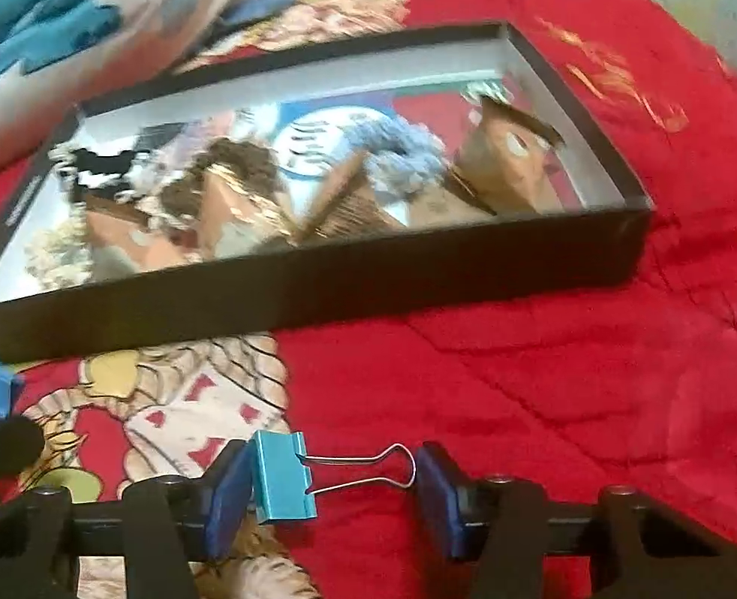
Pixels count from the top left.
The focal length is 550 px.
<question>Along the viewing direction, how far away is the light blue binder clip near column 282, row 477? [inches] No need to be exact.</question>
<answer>The light blue binder clip near column 282, row 477 sits about 5 inches away.</answer>
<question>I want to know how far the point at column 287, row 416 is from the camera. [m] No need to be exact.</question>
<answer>Roughly 0.20 metres from the viewpoint.</answer>
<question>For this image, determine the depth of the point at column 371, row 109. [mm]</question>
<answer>That's 334 millimetres.</answer>
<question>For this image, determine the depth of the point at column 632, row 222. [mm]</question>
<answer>The depth is 197 millimetres.</answer>
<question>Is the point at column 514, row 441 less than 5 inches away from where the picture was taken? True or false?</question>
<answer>false</answer>
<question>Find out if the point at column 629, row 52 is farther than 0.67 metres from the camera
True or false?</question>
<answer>false</answer>
